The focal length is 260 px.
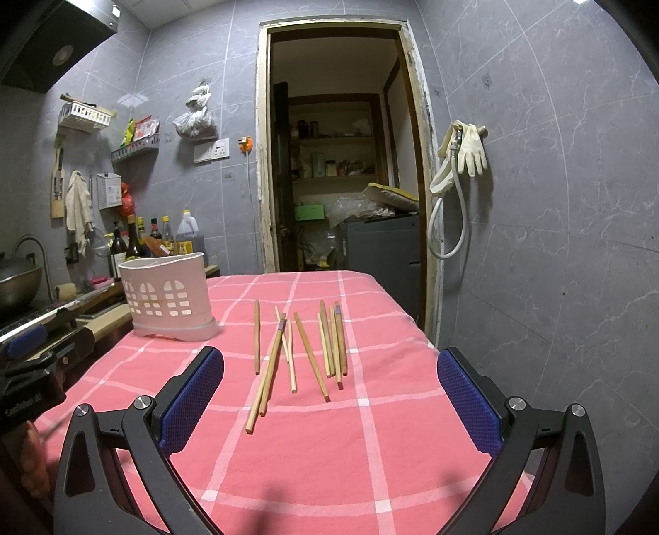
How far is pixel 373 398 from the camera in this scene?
0.673 feet

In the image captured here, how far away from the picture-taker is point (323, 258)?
2.29 meters

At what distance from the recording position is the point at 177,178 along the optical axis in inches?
37.68

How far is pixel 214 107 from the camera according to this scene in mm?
901

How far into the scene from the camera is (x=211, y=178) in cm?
96.6

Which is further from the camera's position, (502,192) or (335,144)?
(335,144)

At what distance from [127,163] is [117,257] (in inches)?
20.66

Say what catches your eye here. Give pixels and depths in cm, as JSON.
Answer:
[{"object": "loose wooden chopsticks", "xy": [307, 350], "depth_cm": 30.4}]

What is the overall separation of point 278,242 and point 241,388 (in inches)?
36.34

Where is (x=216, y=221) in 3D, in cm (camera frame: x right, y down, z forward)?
(-47.9, -19.9, 100.3)

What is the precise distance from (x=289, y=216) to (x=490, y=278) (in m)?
1.39

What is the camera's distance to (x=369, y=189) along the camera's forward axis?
1445 millimetres

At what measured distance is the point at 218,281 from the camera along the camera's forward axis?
652 millimetres

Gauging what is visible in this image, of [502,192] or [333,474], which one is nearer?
[333,474]

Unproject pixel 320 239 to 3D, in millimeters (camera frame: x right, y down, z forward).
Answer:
(-80, -256, 2294)

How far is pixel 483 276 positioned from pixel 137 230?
150.8cm

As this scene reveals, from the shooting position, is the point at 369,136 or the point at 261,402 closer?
the point at 261,402

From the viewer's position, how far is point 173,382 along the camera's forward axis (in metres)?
0.07
